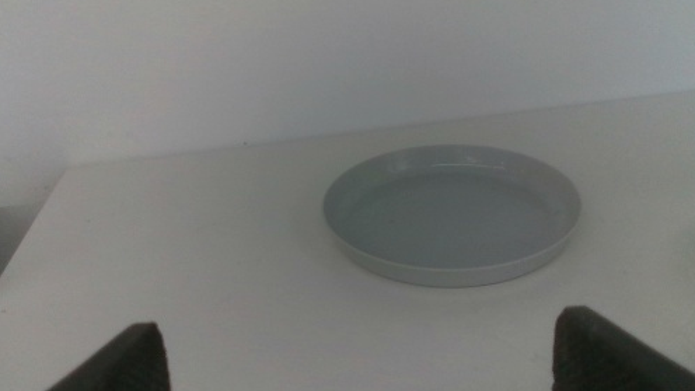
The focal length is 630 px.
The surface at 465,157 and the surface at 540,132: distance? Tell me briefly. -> Approximately 11.3cm.
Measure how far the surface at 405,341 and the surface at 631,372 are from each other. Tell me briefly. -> Straight line: 29.0cm.
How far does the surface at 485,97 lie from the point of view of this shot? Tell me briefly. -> Roughly 65.0cm.
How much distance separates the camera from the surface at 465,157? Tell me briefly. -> Estimated at 55.2cm.
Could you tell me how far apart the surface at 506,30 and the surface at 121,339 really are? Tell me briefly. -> My estimate is 57.9cm.
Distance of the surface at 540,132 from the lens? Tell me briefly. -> I'd say 62.1cm.
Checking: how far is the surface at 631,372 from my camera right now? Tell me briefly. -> 9.1cm.
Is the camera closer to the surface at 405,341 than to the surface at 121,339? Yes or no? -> no
